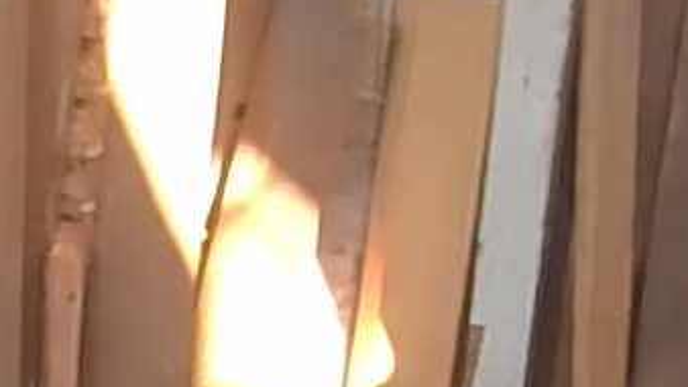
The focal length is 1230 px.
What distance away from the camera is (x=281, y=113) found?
135.0 centimetres

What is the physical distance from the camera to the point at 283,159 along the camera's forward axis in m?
1.363

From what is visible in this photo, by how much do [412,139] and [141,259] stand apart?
31.9 centimetres

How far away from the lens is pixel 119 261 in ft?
4.190

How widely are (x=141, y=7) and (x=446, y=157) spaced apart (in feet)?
1.201

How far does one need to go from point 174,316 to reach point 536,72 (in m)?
0.468

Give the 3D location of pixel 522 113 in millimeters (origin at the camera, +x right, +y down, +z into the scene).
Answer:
(194, -87, 1338)

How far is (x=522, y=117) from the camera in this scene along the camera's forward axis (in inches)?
52.72

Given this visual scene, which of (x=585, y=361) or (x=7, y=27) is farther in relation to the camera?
(x=585, y=361)

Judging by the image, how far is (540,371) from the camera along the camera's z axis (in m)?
1.483

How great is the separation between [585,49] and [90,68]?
0.517 m

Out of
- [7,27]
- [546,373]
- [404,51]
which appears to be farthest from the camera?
[546,373]

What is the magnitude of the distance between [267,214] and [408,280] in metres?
0.172

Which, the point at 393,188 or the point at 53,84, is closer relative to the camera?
the point at 53,84

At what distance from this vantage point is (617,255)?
140.6 centimetres

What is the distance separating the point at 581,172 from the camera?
1.382 meters

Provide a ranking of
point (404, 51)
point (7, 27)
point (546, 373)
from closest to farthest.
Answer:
point (7, 27) → point (404, 51) → point (546, 373)

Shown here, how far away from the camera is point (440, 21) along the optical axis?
4.332ft

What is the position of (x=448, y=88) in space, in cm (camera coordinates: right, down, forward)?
(11.4, -11.3, 133.9)

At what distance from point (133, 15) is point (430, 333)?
0.478 metres

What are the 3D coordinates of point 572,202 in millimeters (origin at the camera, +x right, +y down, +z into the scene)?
(262, 10, 1398)

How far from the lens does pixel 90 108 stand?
1221mm

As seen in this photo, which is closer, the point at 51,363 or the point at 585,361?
the point at 51,363
